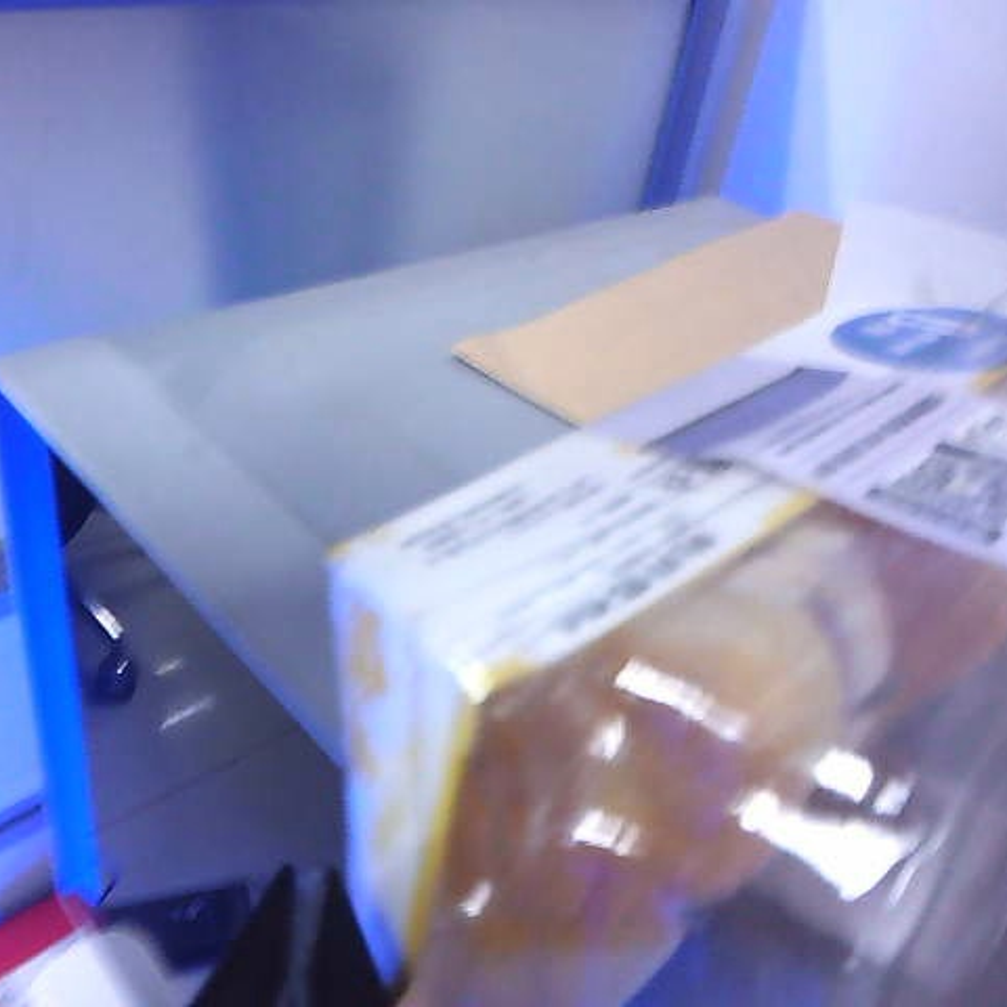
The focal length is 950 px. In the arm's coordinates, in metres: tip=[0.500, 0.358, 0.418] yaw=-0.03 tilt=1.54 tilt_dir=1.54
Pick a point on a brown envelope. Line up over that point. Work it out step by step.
Brown envelope: pixel (582, 361)
Going straight down, the gripper lands: below the image
Offset right in the image ~ 0.062 m
Offset up in the image ~ 0.192 m
Image right, in the arm's axes = (cos(yaw), sin(yaw)) = (cos(-0.03), sin(-0.03)) = (1.000, -0.030)
Image up, in the arm's axes = (-sin(yaw), cos(yaw)) = (0.030, 1.000)
Move = offset right * image right + offset up * image up = 0.062 * (1.000, -0.030) + 0.192 * (0.030, 1.000) = (0.068, 0.190) m
Target = tip + move = (0.500, 0.358) + (0.068, 0.190) = (0.568, 0.548) m
Length of the move = sqrt(0.068**2 + 0.190**2) = 0.202 m
Lined up to begin with (within 0.02 m)? 0.202 >= 0.02, so no
